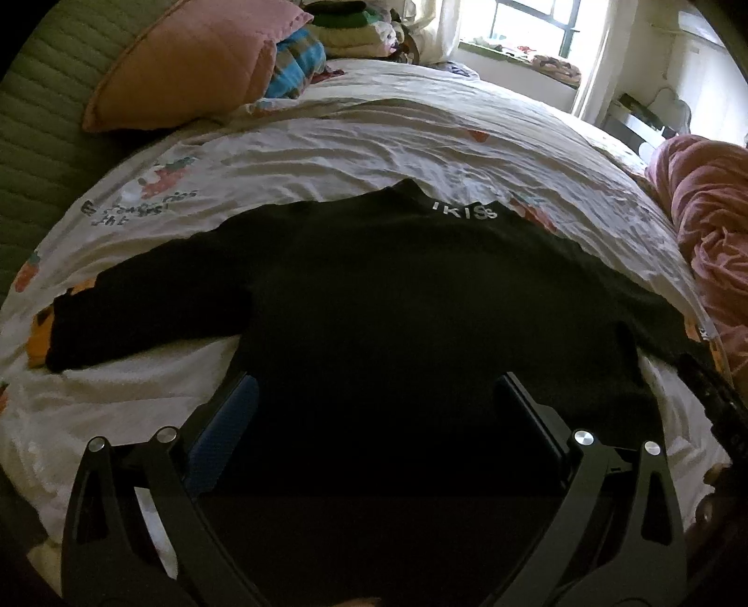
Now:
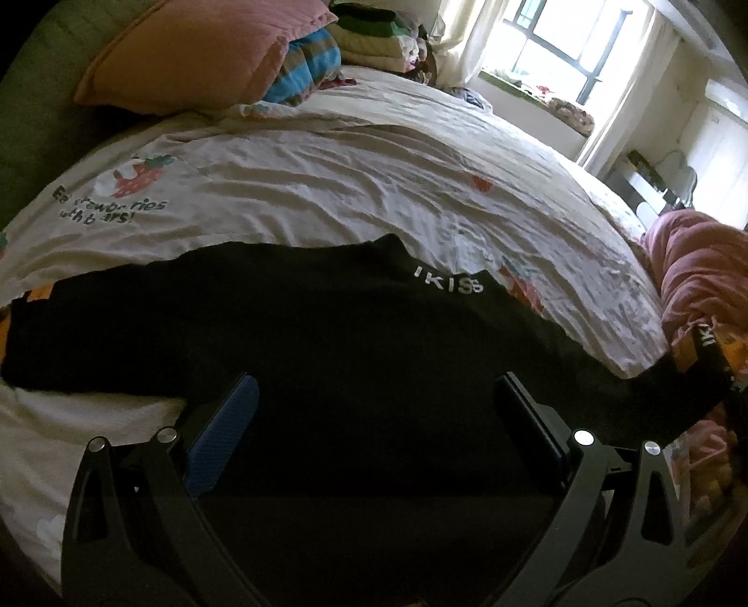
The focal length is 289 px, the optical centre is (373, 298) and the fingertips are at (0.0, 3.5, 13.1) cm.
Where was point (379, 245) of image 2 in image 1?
[398, 188]
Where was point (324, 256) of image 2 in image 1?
[352, 203]
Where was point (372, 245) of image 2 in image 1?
[392, 189]
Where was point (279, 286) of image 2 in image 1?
[317, 229]
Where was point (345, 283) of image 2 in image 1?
[373, 220]
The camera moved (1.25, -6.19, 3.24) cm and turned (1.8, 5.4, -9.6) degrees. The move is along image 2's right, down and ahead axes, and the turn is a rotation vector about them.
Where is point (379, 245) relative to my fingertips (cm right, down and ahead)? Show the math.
Same point in image 1: (398, 188)
Lens distortion: too large to triangulate
Depth by eye ~ 30.7 cm
Right of the camera = (x - centre x) * depth / focal length = (379 - 373) * 30.7 / 289 = 0.6 cm
Down from the camera = (y - centre y) * depth / focal length = (245 - 298) * 30.7 / 289 = -5.6 cm
From the fingertips = (right, down, depth) - fingertips = (0.6, -5.6, 30.7) - (0.0, 3.5, 13.1) = (0.6, -9.1, 17.6) cm
Between the fingers? no
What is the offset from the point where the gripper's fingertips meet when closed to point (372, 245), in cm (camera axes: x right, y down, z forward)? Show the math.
Same point in image 1: (392, 189)
Lens distortion: too large to triangulate
Depth by eye ~ 30.4 cm
Right of the camera = (x - centre x) * depth / focal length = (372 - 373) * 30.4 / 289 = -0.1 cm
Down from the camera = (y - centre y) * depth / focal length = (245 - 298) * 30.4 / 289 = -5.6 cm
From the fingertips = (right, down, depth) - fingertips = (-0.1, -5.6, 30.4) - (0.0, 3.5, 13.1) = (-0.1, -9.1, 17.3) cm
Between the fingers? no
